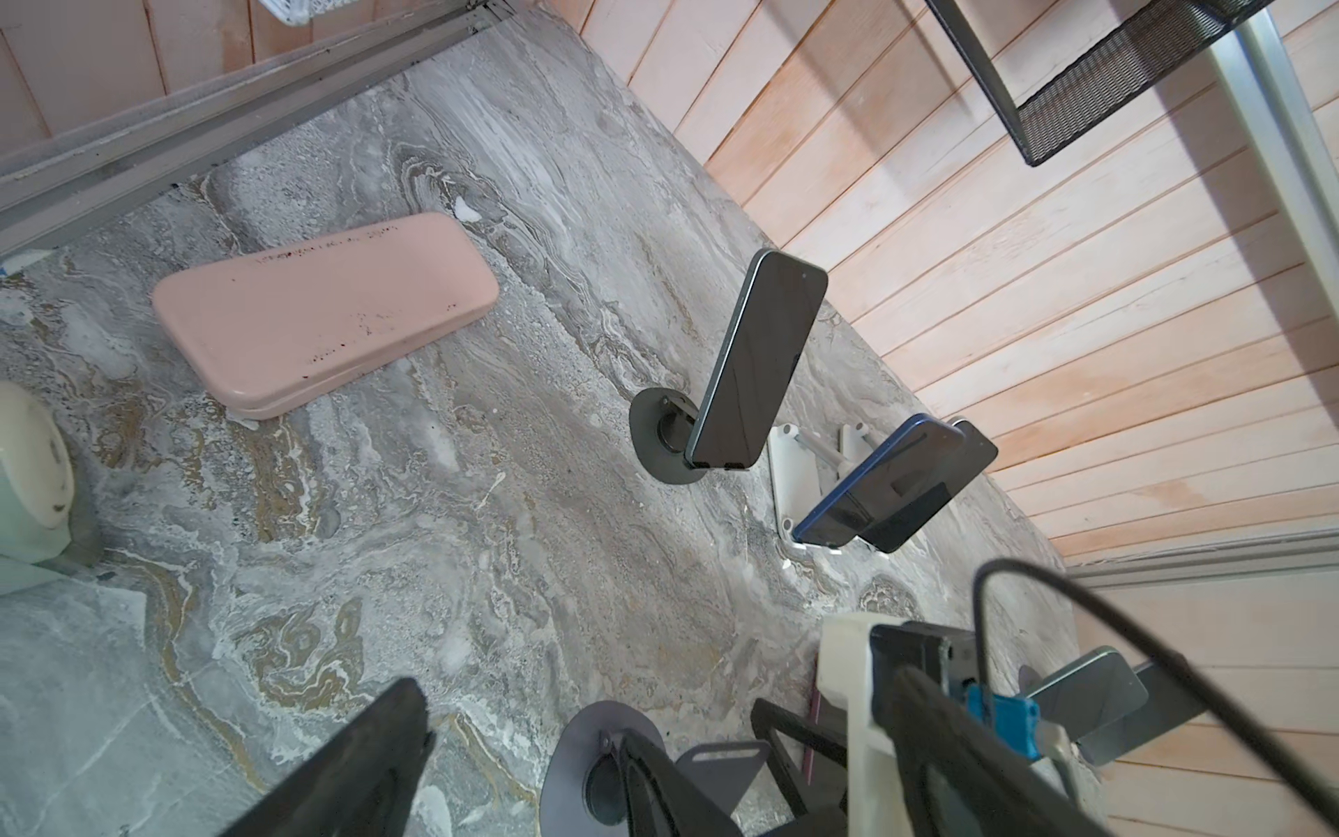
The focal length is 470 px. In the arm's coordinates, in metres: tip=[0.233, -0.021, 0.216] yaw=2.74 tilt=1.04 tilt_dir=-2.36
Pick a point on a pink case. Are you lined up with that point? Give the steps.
Pink case: at (326, 304)
Where the gripper would land if lowered straight down: (438, 690)
Offset right in the picture ≈ -0.097 m
Offset up in the picture ≈ 0.176 m
Picture right, in the arm's axes = (cos(yaw), sin(yaw)) = (cos(2.74), sin(2.74)) = (-0.920, 0.391)
Picture up, in the arm's axes = (-sin(yaw), cos(yaw)) = (-0.391, -0.920)
Move = offset right × picture right + offset up × picture up = -0.097 × (-0.920, 0.391) + 0.176 × (-0.391, -0.920) = (0.020, -0.200) m
Goal = tip + move = (0.233, -0.021) + (0.020, -0.200) = (0.253, -0.221) m
Length of the move = √(0.020² + (-0.200)²) = 0.201 m
Lined up (within 0.02 m)? 0.201 ≥ 0.02, so no
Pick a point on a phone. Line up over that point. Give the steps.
Phone: at (761, 363)
Where the gripper would land if lowered straight down: (438, 690)
Offset right in the picture ≈ 0.156 m
Offset up in the picture ≈ 0.188 m
Picture right, in the arm's axes = (cos(yaw), sin(yaw)) = (cos(2.74), sin(2.74)) = (-0.920, 0.391)
Picture up, in the arm's axes = (-sin(yaw), cos(yaw)) = (-0.391, -0.920)
Move = offset right × picture right + offset up × picture up = 0.156 × (-0.920, 0.391) + 0.188 × (-0.391, -0.920) = (-0.217, -0.112) m
Goal = tip + move = (0.233, -0.021) + (-0.217, -0.112) = (0.016, -0.133) m
Length of the move = √((-0.217)² + (-0.112)²) = 0.244 m
Lined up before the move (within 0.02 m)? 0.244 ≥ 0.02, so no
